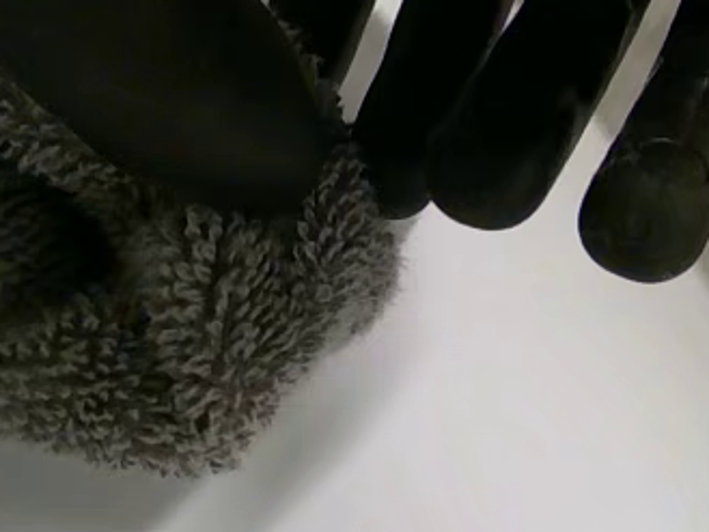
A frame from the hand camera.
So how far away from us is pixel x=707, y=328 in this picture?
53.2cm
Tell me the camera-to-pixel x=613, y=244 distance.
10.8cm
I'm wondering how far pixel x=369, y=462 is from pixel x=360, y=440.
0.6cm
